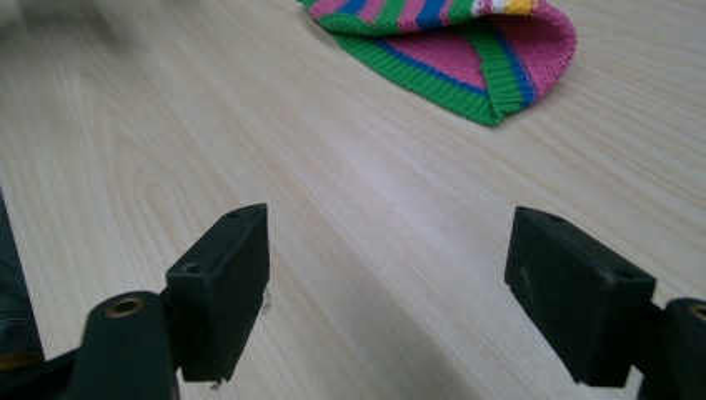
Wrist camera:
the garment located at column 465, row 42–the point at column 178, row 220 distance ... 20 cm
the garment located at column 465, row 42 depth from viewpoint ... 23 cm
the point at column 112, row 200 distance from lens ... 20 cm
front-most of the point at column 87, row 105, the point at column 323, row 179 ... the point at column 323, row 179
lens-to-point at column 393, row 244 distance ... 17 cm
